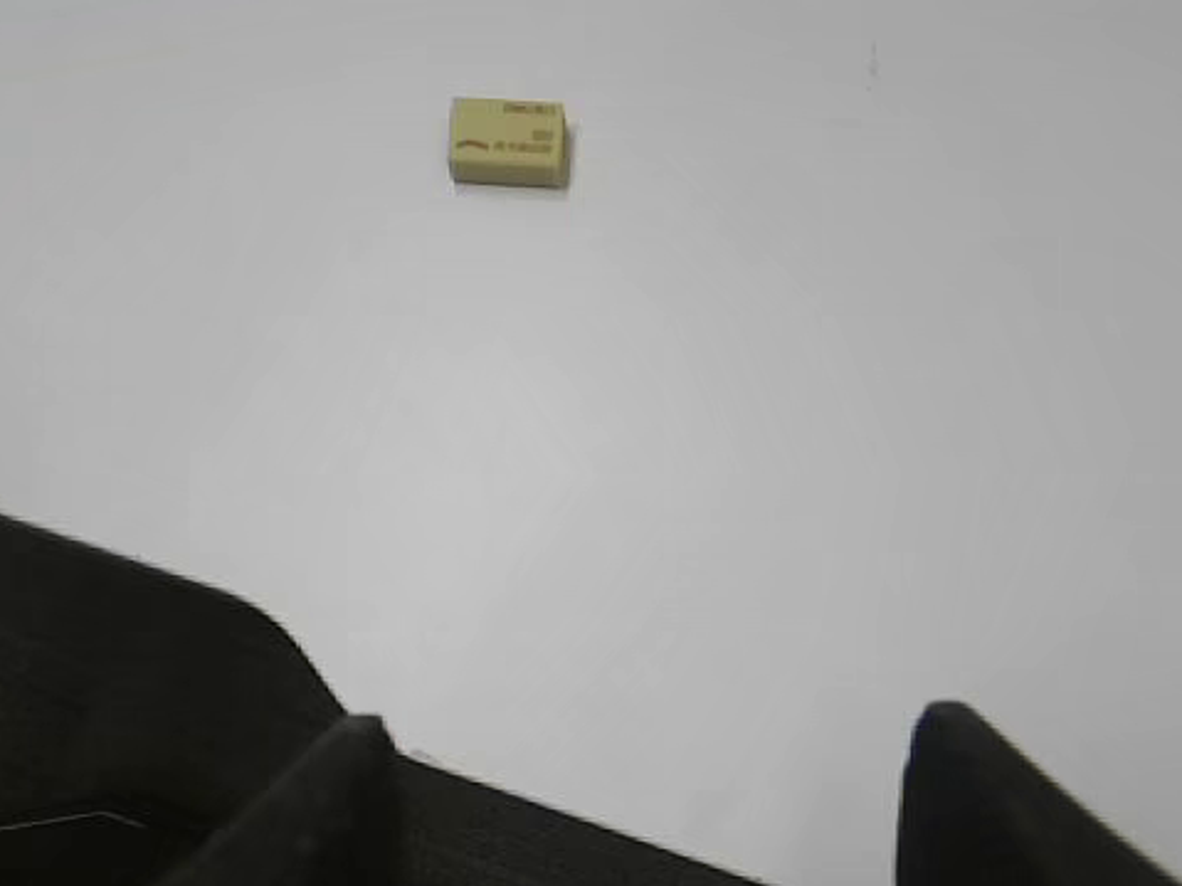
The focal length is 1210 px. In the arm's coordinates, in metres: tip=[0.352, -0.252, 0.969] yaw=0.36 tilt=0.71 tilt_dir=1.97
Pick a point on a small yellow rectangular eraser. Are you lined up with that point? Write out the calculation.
Small yellow rectangular eraser: at (507, 141)
Spot straight below the gripper: (669, 857)
Error right in the image ≈ -0.043 m
Error up in the image ≈ 0.195 m
Image right, in the arm's axes = (cos(yaw), sin(yaw)) = (cos(0.36), sin(0.36)) = (0.936, 0.352)
Image up, in the arm's axes = (-sin(yaw), cos(yaw)) = (-0.352, 0.936)
Move = error right × image right + error up × image up = -0.043 × (0.936, 0.352) + 0.195 × (-0.352, 0.936) = (-0.109, 0.167) m
Goal = tip + move = (0.352, -0.252) + (-0.109, 0.167) = (0.243, -0.085) m
Distance to move = √((-0.109)² + 0.167²) = 0.199 m
Lined up (within 0.02 m)? 0.199 ≥ 0.02, so no
